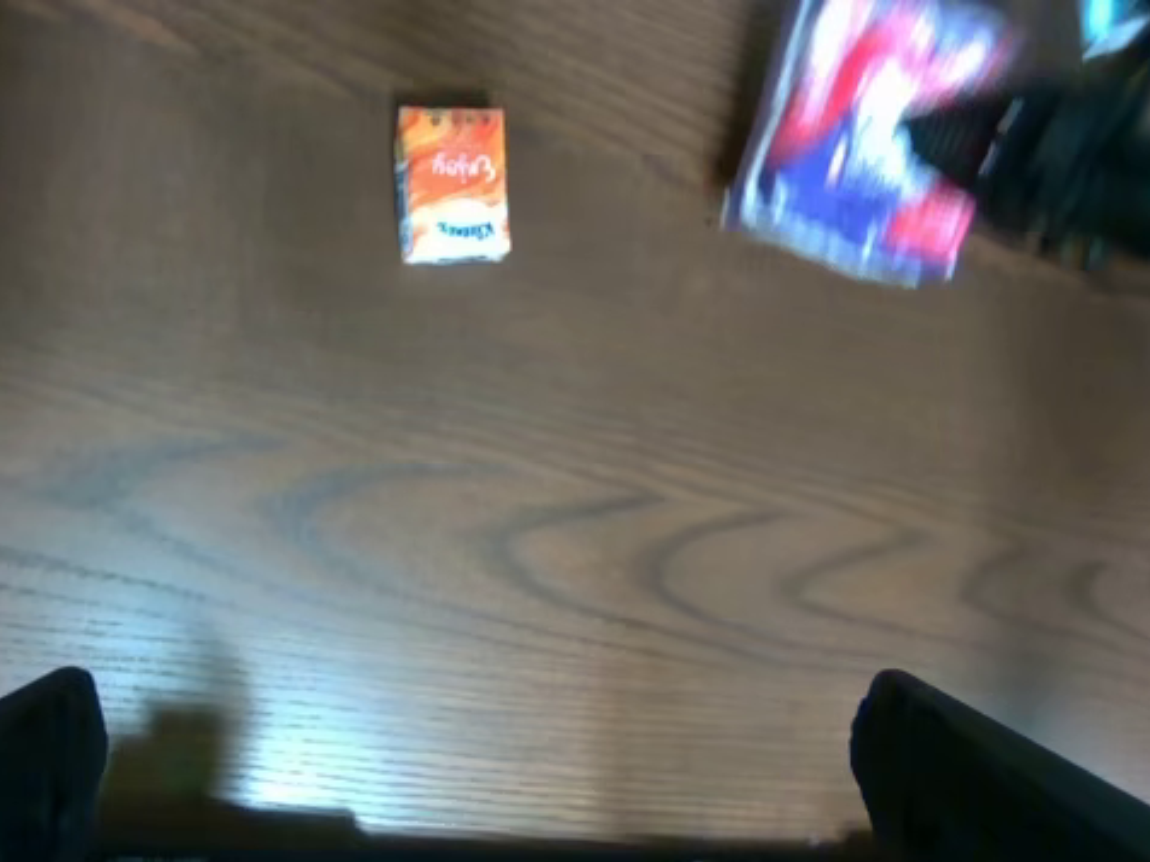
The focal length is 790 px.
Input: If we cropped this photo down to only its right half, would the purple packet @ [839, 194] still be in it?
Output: yes
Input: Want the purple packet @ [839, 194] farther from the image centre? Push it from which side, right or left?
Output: left
